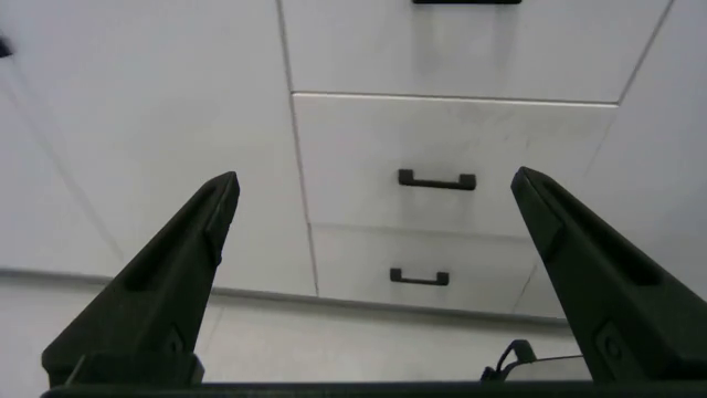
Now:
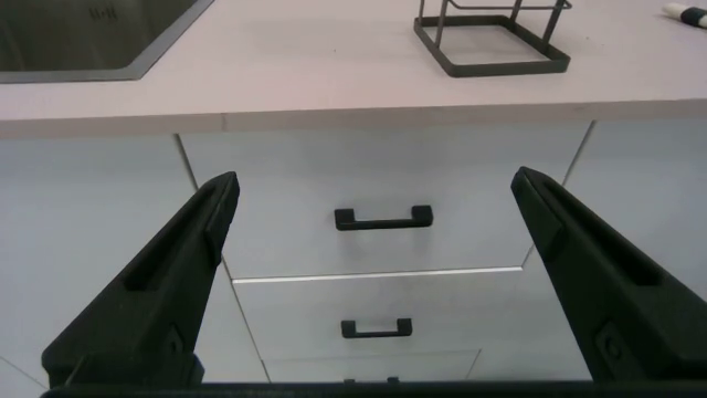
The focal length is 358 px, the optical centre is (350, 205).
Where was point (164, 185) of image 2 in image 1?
out of view
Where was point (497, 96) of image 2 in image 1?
out of view
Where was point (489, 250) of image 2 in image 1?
[576, 61]
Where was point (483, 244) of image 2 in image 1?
[570, 51]
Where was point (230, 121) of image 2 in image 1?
out of view
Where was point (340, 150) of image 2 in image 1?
out of view
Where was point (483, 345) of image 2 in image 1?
hidden
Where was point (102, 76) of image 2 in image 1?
out of view
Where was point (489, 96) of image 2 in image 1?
out of view
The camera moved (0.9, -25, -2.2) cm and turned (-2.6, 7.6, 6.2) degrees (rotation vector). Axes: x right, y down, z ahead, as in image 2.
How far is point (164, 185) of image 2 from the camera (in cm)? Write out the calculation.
Match in image 1: out of view, so can't triangulate
Depth by eye ≈ 32.2 cm
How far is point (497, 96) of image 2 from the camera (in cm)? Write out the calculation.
Match in image 1: out of view, so can't triangulate
Depth by eye ≈ 28.8 cm
